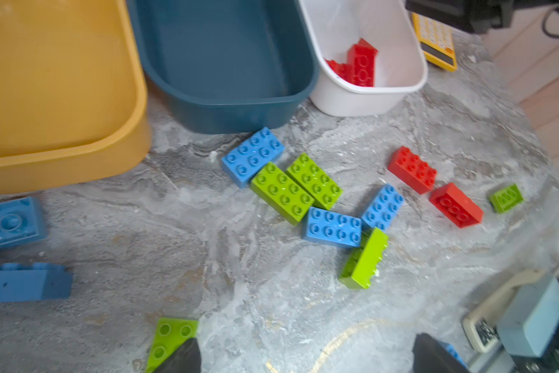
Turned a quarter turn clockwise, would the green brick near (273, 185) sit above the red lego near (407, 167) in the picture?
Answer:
yes
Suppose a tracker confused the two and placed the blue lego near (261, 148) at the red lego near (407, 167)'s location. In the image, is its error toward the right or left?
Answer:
right
